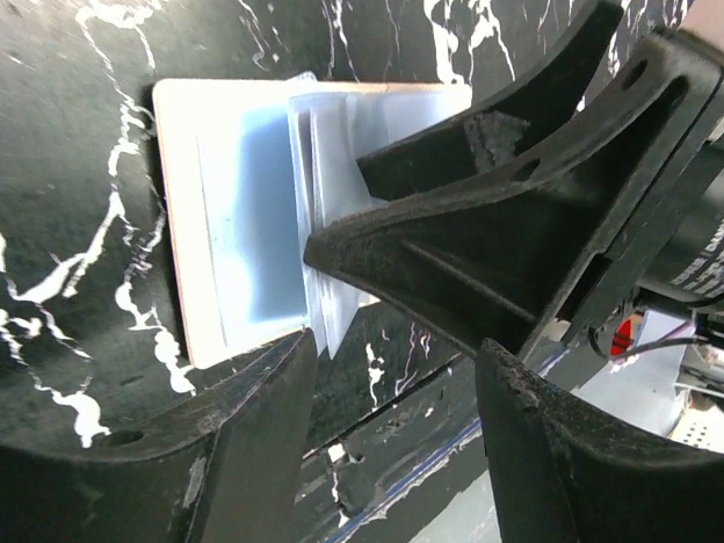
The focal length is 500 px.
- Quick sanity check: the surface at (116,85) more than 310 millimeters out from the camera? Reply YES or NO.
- NO
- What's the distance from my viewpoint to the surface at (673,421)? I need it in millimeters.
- Around 818 millimeters
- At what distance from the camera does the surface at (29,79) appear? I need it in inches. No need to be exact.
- Around 6 inches
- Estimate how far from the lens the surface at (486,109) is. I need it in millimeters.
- Around 194 millimeters
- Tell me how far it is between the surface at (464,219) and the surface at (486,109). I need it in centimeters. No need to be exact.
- Around 7 centimeters
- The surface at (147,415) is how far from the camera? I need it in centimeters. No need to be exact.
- Around 20 centimeters
